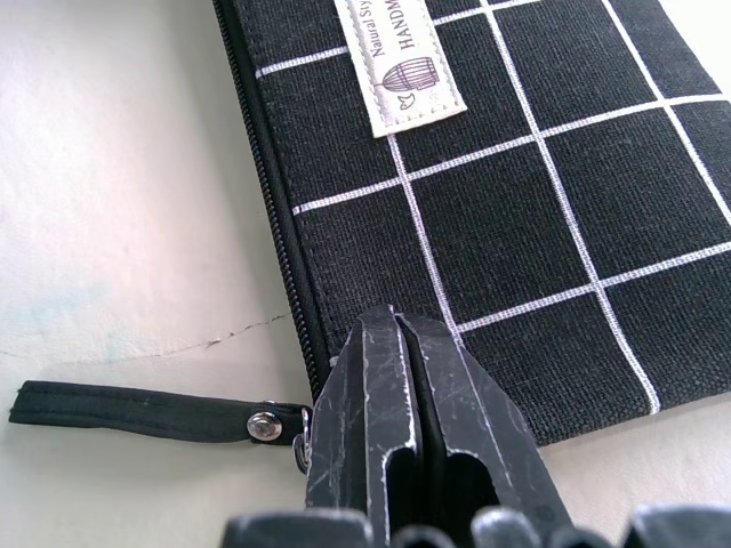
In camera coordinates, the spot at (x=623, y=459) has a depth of 11.1 cm.
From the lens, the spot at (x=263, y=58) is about 12.8 cm away.
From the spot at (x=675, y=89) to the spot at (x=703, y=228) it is 4.3 cm.
